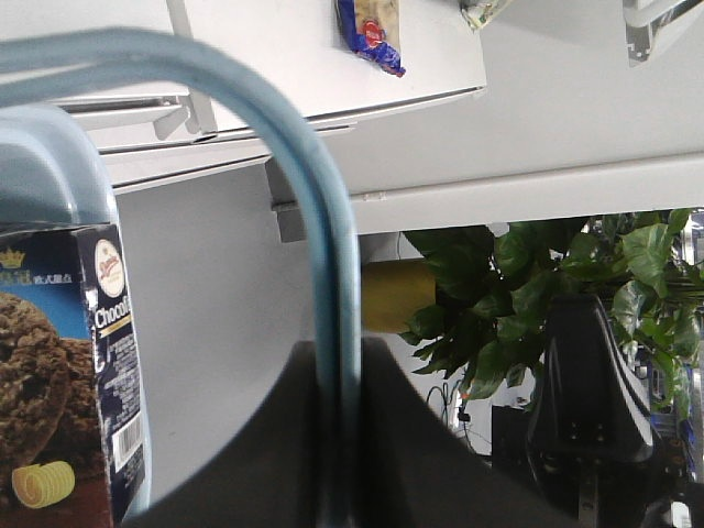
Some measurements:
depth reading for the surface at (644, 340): 156.7 cm
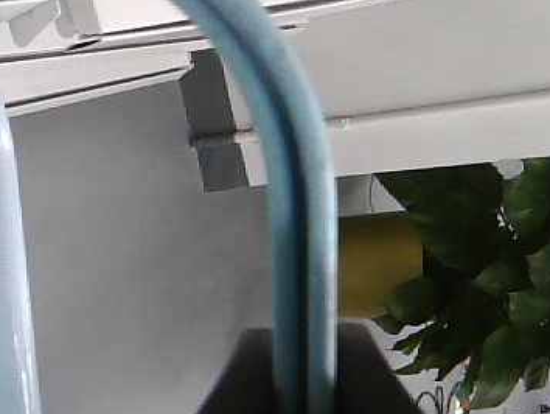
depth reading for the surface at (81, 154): 135.2 cm
